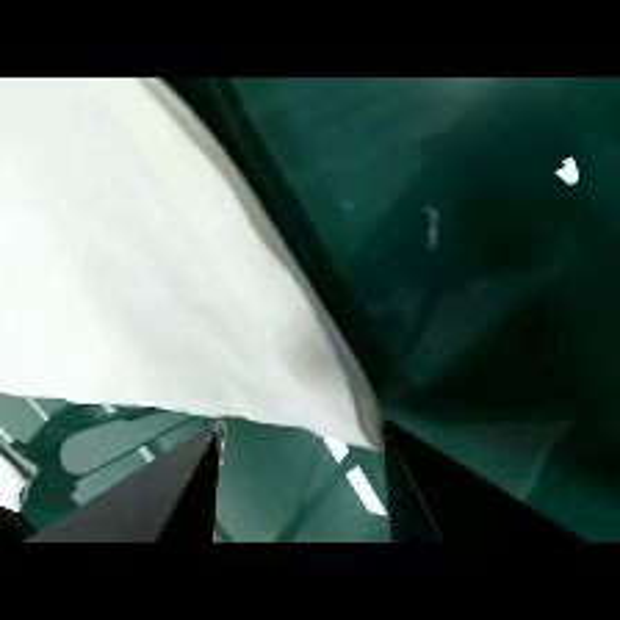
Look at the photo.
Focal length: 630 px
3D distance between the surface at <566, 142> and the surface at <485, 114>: 0.5 inches
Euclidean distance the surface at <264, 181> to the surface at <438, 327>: 2.0 inches
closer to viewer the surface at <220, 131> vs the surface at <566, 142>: The surface at <566, 142>
